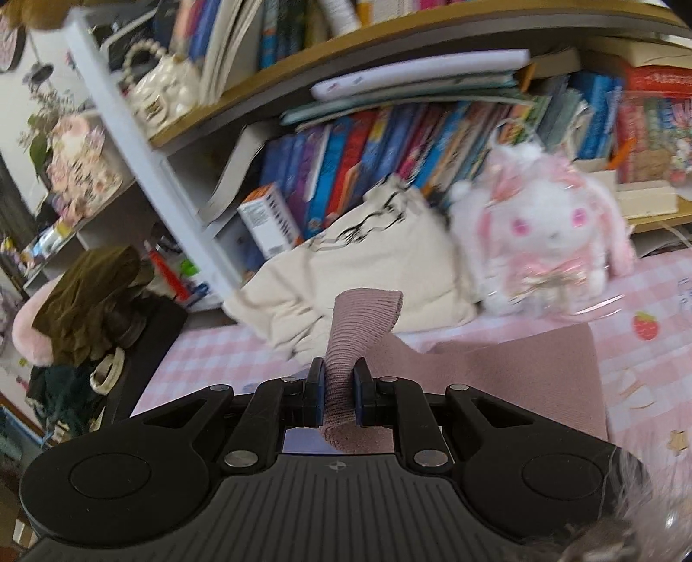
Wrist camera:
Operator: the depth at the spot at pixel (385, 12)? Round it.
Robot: Roughly 26 centimetres
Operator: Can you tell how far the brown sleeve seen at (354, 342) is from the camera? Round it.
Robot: Roughly 14 centimetres
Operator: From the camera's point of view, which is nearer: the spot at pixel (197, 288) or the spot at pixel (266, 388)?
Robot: The spot at pixel (266, 388)
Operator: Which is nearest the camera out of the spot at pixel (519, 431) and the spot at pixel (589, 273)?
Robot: The spot at pixel (519, 431)
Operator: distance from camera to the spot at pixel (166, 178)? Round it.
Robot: Roughly 39 centimetres
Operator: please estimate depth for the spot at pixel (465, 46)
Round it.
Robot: Roughly 30 centimetres
